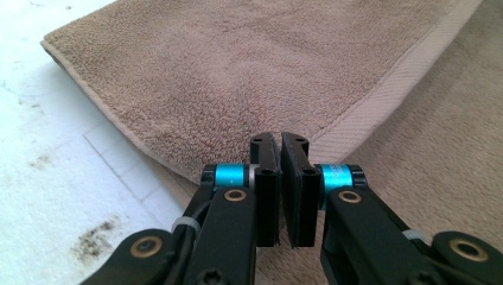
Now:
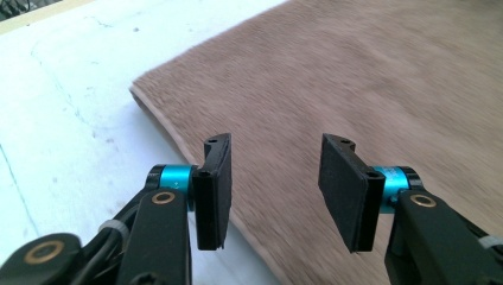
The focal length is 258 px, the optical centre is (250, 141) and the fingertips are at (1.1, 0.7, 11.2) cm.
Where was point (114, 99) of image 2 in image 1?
[42, 70]
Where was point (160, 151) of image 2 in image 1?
[86, 112]
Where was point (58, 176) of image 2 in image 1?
out of view
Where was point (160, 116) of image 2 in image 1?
[83, 84]
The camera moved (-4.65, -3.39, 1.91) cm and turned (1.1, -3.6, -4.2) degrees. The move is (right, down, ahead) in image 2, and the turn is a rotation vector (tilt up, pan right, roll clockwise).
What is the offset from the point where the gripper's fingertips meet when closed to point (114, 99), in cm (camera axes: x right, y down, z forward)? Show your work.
In image 1: (42, 70)
Lens distortion: small
Without the rotation = (42, 70) rotated by (-1.1, 3.6, 4.2) degrees = (74, 65)
Disparity in x = 74 - 114 = -40 px
Pixels from centre = 74 - 250 = -176 px
Depth = (focal length * move right - pixels from centre * move ahead) / disparity = (258 * (-4.65) - (-176) * 1.91) / (-40) = (-1199.7 - (-336.16)) / (-40) = -863.54 / (-40) = 21.6 cm
Right of the camera = (x - centre x) * depth / focal length = (114 - 250) * 21.6 / 258 = -11.4 cm
Down from the camera = (y - centre y) * depth / focal length = (99 - 141) * 21.6 / 258 = -3.5 cm
From the fingertips = (right, down, depth) - fingertips = (-11.4, -3.5, 21.6) - (1.1, 0.7, 11.2) = (-12.5, -4.2, 10.4) cm
Between the fingers? no
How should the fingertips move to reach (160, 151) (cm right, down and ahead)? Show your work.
In image 1: (86, 112)
Lens distortion: small
Without the rotation = (86, 112) rotated by (-1.1, 3.6, 4.2) degrees = (110, 107)
Disparity in x = 110 - 160 = -50 px
Pixels from centre = 110 - 250 = -140 px
Depth = (focal length * move right - pixels from centre * move ahead) / disparity = (258 * (-4.65) - (-140) * 1.91) / (-50) = (-1199.7 - (-267.4)) / (-50) = -932.3 / (-50) = 18.6 cm
Right of the camera = (x - centre x) * depth / focal length = (160 - 250) * 18.6 / 258 = -6.5 cm
Down from the camera = (y - centre y) * depth / focal length = (151 - 141) * 18.6 / 258 = 0.7 cm
From the fingertips = (right, down, depth) - fingertips = (-6.5, 0.7, 18.6) - (1.1, 0.7, 11.2) = (-7.6, 0.0, 7.4) cm
Between the fingers? no
